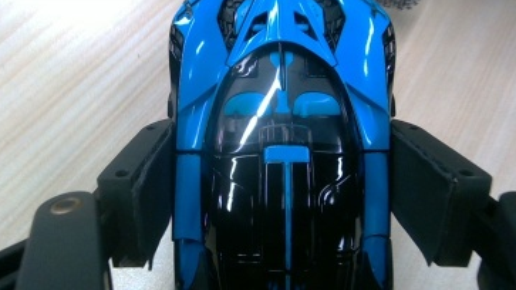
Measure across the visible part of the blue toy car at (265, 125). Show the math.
Actual size ≈ 5.7 cm
Endpoints: (176, 125), (388, 125)
Size in pixels = 388 − 176 = 212 px
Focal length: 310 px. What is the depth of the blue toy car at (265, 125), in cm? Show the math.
Depth = focal length × actual size ÷ size in pixels = 310 × 5.7 ÷ 212 = 8.3 cm
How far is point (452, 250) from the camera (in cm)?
6.6
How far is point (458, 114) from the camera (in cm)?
14.7
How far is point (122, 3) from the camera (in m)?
0.17
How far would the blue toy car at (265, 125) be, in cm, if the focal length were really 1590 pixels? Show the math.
Depth = focal length × actual size ÷ size in pixels = 1590 × 5.7 ÷ 212 = 42.8 cm
